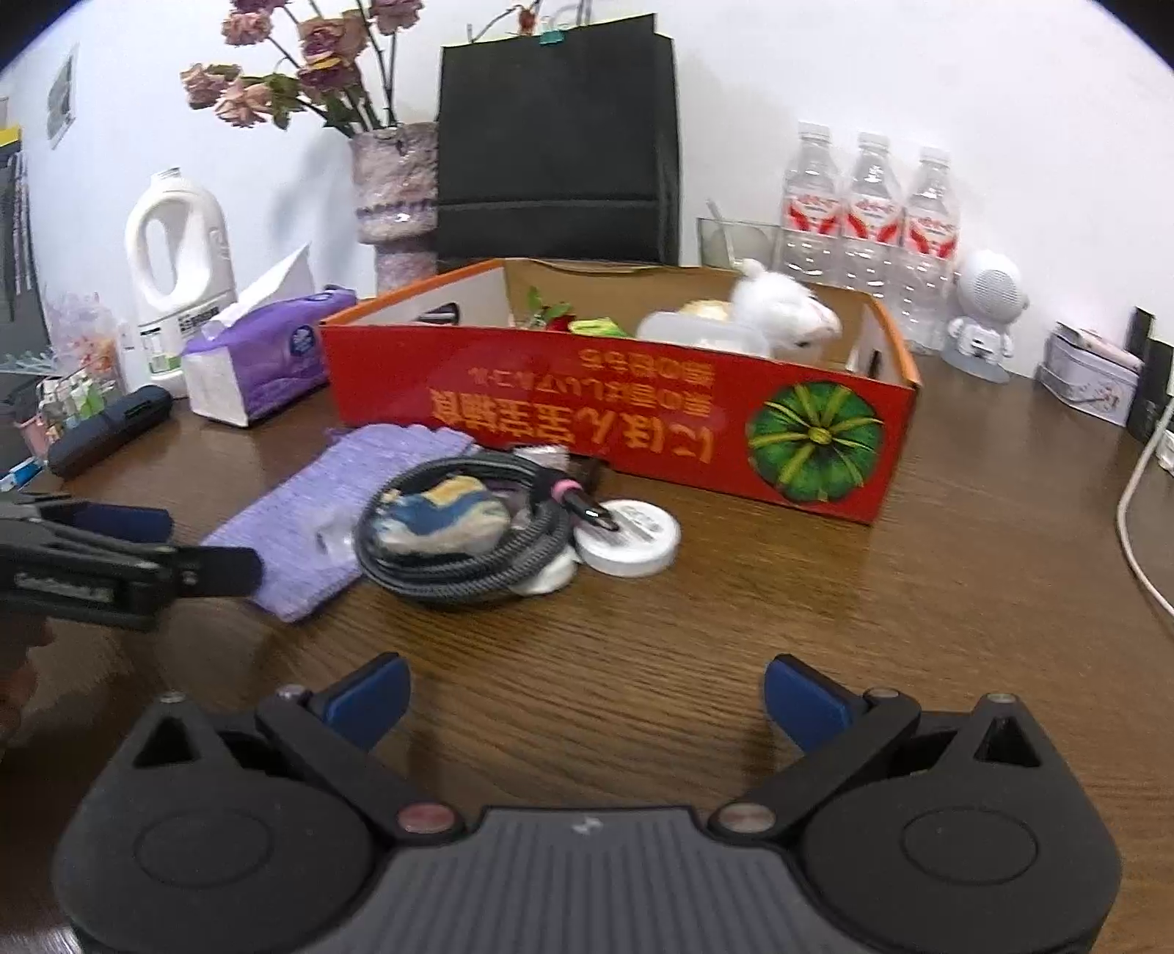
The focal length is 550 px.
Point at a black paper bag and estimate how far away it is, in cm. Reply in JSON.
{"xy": [560, 147], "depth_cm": 44.2}
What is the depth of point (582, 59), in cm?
38.4
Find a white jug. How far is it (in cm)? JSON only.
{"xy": [189, 213], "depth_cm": 36.5}
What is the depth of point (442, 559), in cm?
18.4
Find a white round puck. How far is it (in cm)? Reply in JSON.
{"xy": [646, 541], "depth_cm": 21.1}
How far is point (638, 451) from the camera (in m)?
0.26
